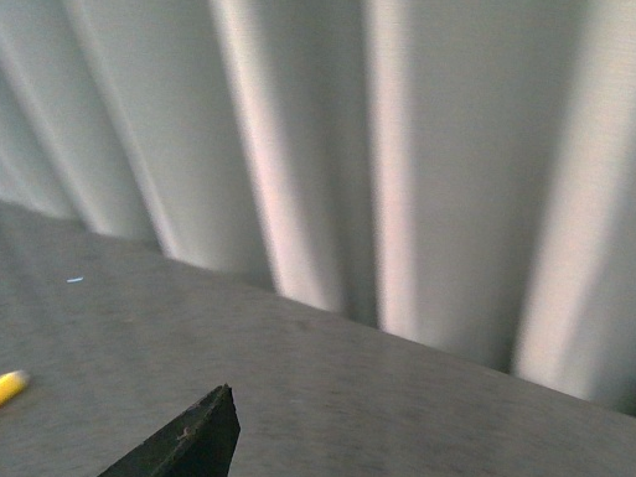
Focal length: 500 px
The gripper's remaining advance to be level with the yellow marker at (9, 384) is 8.9 inches.
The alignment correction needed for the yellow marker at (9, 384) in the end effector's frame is 12.4 inches left and 7.6 inches down.
